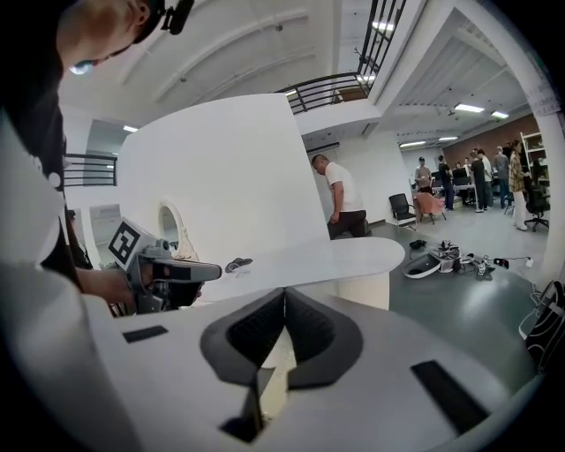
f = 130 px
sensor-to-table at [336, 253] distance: 0.70 metres
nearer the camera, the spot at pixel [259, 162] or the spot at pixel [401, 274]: the spot at pixel [259, 162]
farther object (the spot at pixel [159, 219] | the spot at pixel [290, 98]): the spot at pixel [290, 98]
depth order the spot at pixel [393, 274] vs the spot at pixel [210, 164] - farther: the spot at pixel [393, 274]
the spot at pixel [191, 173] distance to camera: 1.22 metres
